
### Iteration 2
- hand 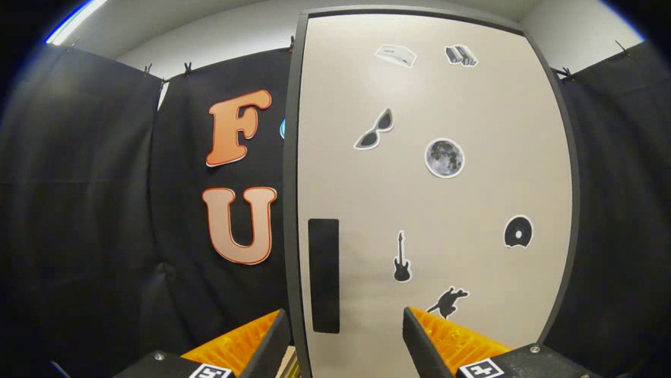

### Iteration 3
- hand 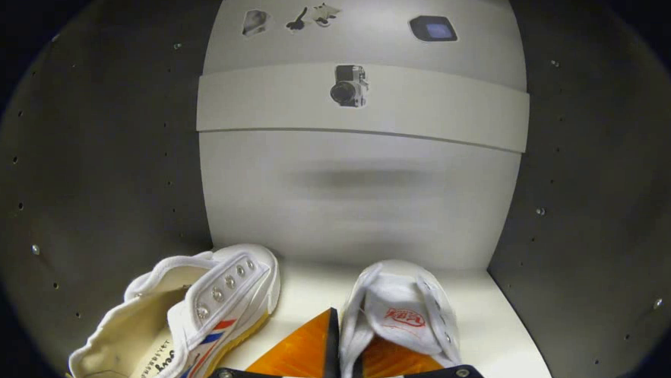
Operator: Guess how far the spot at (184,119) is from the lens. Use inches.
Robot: 8.1 inches.
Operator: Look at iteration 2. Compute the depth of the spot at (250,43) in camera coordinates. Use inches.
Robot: 41.0 inches.
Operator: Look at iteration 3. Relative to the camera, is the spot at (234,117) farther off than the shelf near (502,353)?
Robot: Yes.
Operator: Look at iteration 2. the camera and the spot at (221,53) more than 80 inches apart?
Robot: No.
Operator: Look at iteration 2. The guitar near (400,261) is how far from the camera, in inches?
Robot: 9.6 inches.
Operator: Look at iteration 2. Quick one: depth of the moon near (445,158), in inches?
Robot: 9.6 inches.
